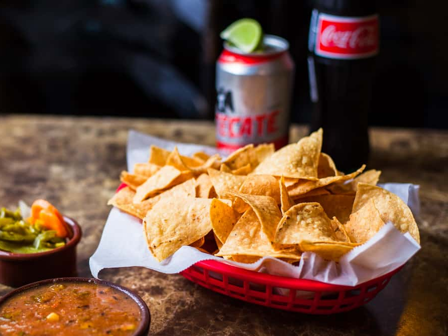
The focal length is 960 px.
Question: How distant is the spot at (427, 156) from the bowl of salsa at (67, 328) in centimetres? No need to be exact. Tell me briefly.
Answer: roughly 50 centimetres

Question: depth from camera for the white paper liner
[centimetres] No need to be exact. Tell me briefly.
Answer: 64 centimetres from the camera.

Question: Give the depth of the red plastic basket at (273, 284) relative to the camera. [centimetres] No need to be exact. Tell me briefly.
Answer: Approximately 64 centimetres.

